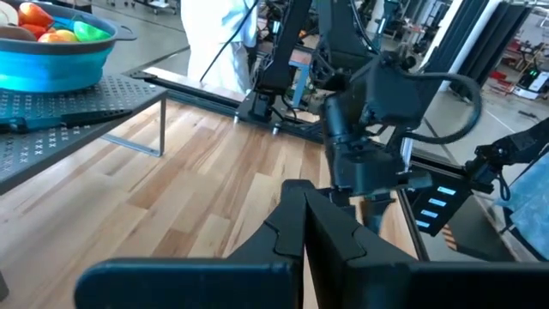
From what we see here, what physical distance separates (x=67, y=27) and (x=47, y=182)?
24.4 centimetres

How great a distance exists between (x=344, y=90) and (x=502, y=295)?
32.5 cm

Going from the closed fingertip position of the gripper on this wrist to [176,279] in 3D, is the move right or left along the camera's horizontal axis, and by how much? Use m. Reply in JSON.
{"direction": "left", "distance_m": 0.023}

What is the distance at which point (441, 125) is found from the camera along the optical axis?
368.0 centimetres

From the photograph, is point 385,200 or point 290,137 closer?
point 385,200

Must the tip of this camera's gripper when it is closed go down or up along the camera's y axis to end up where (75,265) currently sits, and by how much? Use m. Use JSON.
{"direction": "down", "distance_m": 0.110}

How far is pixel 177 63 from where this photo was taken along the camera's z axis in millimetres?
3360

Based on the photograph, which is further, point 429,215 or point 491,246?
point 491,246

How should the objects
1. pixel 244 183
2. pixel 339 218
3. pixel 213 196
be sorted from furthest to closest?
pixel 244 183 → pixel 213 196 → pixel 339 218

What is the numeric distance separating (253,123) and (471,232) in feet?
6.635

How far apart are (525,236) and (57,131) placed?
8.277 feet

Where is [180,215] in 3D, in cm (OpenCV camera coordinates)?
(-14.7, 9.1, 42.7)

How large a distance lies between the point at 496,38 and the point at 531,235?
14.424 ft

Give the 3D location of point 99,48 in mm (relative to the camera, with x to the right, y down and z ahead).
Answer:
(-229, -140, 356)

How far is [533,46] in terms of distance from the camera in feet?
15.245

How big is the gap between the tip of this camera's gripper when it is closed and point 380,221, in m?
0.271

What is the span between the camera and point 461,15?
545 mm

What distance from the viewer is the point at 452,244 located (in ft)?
5.942

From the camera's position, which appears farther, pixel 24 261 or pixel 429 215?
pixel 429 215

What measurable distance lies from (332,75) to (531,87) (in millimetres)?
6250

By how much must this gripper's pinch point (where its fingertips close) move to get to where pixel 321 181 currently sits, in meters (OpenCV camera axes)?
(0.086, 0.034, 0.486)

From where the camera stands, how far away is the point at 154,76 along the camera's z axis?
0.778m

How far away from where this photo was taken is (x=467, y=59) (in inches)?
202.87

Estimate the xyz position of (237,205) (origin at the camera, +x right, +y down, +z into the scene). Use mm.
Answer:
(-67, 83, 475)

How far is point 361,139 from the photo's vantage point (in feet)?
1.116

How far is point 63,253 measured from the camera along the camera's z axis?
0.335 m

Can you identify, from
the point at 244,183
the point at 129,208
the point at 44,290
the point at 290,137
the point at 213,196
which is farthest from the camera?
the point at 290,137
